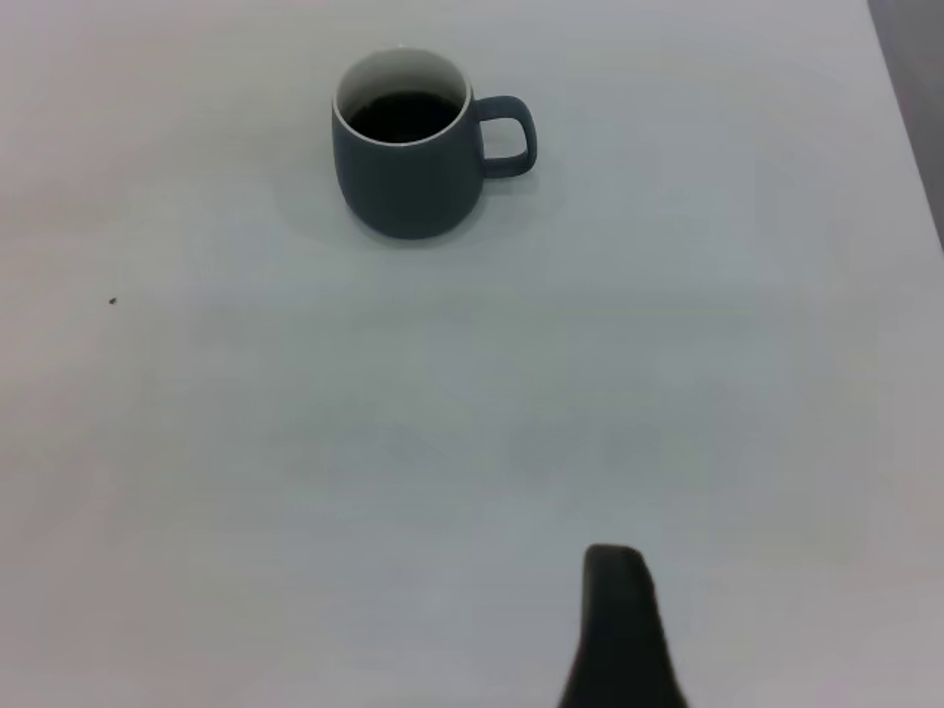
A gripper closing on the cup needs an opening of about 10.5 centimeters.
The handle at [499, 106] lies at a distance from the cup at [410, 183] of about 7.5 centimeters.
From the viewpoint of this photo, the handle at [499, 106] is 55.1 centimeters away.
